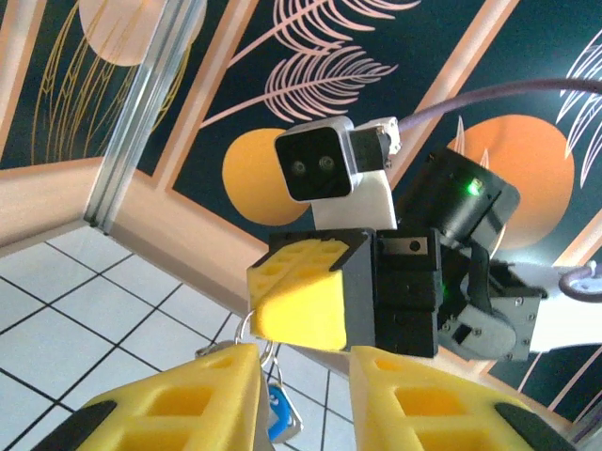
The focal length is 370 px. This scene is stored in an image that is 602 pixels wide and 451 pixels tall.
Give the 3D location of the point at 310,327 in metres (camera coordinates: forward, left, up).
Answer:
(0.150, -0.005, -0.040)

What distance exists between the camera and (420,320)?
0.19 meters

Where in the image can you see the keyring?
[242, 325]

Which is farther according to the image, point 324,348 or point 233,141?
point 233,141

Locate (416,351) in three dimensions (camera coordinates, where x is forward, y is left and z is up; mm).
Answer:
(190, -60, -64)

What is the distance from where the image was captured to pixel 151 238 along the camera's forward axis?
2.401 ft

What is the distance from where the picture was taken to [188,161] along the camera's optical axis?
2.238ft

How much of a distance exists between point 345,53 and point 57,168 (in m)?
0.48

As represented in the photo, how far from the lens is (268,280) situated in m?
0.16

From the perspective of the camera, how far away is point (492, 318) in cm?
25.6

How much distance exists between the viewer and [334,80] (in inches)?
24.12

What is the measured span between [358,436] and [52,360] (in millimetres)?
442

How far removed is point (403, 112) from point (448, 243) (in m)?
0.41

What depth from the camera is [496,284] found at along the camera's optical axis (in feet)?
0.92

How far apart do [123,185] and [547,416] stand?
93.4 centimetres

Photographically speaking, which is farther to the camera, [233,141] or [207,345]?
[233,141]

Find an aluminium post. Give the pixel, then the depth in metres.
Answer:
[142,113], 0.646 metres

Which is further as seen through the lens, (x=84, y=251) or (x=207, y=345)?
(x=84, y=251)

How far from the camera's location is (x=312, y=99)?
2.051 ft
